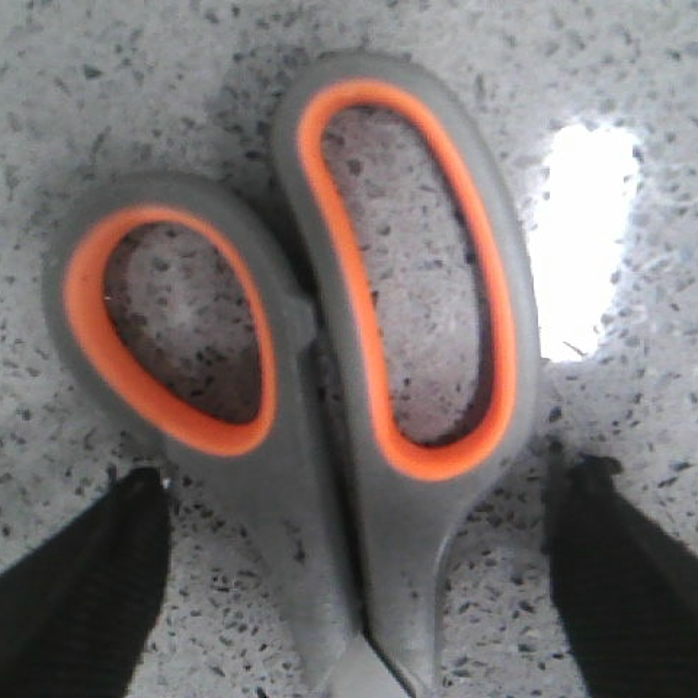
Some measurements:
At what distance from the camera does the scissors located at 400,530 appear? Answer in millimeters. 116 mm
